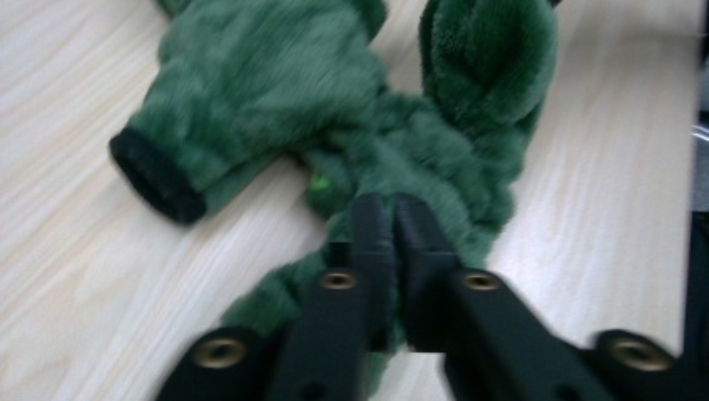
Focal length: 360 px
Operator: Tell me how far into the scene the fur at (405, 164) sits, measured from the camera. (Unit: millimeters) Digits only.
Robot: 161
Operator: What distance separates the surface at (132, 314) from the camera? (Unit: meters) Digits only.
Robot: 0.153
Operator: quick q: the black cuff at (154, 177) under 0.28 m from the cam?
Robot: yes
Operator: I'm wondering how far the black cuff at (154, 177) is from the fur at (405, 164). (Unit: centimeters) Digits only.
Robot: 10.6
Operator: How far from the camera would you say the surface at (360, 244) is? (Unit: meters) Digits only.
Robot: 0.084
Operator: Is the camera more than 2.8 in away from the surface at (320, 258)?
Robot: yes
